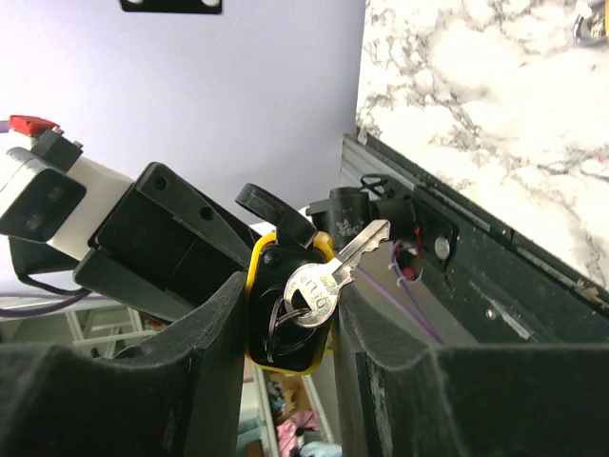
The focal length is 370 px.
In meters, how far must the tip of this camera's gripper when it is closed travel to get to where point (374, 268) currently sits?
0.566

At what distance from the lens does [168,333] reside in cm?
8.7

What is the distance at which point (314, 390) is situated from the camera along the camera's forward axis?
2202 millimetres

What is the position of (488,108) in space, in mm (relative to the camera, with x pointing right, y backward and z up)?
(185, -378, 125)

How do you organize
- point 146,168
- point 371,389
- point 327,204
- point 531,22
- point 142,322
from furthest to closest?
point 142,322 → point 327,204 → point 531,22 → point 146,168 → point 371,389

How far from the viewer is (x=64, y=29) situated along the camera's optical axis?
560mm

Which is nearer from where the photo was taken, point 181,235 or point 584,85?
point 181,235

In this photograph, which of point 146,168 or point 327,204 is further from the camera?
point 327,204

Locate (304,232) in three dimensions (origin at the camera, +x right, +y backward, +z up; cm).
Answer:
(-0.1, -13.8, -0.1)

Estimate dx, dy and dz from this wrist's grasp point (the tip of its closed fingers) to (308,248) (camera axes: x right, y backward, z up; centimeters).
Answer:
(0.7, 1.1, 1.3)

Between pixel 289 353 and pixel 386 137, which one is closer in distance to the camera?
pixel 289 353

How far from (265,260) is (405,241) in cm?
44.0

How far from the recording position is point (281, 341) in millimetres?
127

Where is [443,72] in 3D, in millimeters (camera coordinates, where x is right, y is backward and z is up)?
(162, -440, 187)

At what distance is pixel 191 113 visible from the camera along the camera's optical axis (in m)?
0.668

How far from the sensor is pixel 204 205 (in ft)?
0.734

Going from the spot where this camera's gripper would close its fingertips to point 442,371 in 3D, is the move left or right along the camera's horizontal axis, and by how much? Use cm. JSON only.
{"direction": "right", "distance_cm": 2.1}

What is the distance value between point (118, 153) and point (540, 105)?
0.641m

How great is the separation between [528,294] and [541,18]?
0.803 ft

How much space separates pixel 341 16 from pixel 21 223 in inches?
25.04

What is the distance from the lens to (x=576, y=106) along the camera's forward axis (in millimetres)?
290

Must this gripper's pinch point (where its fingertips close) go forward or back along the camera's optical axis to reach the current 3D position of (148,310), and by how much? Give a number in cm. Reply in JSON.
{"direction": "forward", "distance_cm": 6.4}

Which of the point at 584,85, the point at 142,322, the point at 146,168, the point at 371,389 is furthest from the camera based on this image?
the point at 142,322

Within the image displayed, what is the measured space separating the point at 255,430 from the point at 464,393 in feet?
7.834

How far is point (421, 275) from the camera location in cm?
53.9

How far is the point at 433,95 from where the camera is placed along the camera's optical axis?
46.5cm

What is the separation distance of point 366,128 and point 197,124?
30.7cm
